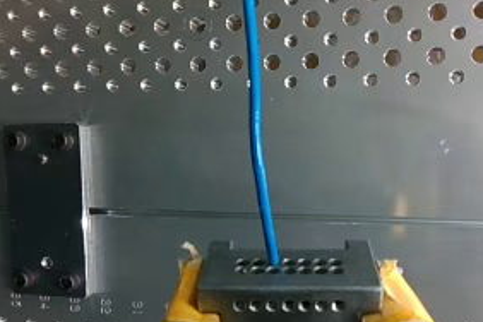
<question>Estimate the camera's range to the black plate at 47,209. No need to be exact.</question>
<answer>About 30 cm from the camera.</answer>
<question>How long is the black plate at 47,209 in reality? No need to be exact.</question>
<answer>It's about 10 cm long.</answer>
